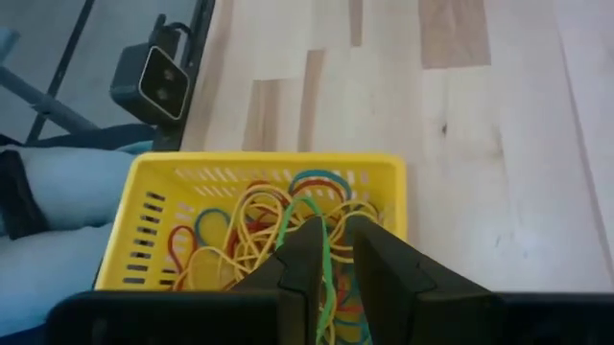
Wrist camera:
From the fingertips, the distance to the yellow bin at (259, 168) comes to 2.9 inches.
